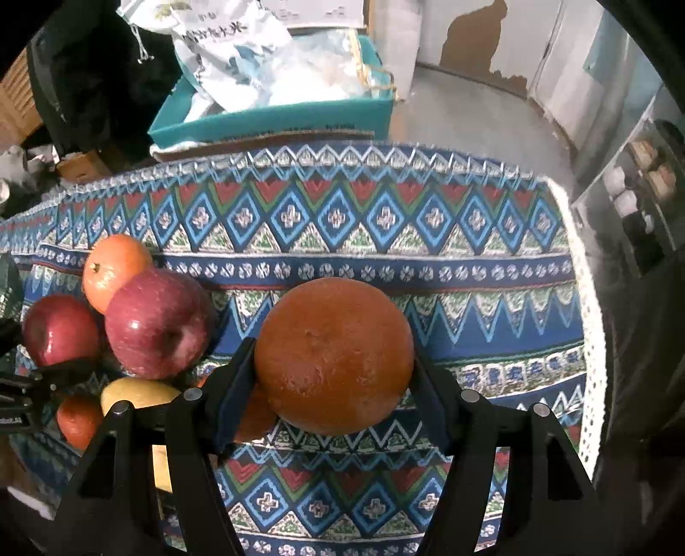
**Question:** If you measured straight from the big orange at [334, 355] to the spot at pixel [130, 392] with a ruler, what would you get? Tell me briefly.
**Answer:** Around 12.3 centimeters, point to point.

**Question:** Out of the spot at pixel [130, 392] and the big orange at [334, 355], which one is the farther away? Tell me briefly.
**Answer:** The spot at pixel [130, 392], by depth.

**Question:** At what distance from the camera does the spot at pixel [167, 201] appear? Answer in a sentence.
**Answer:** I'd say 19.0 centimeters.

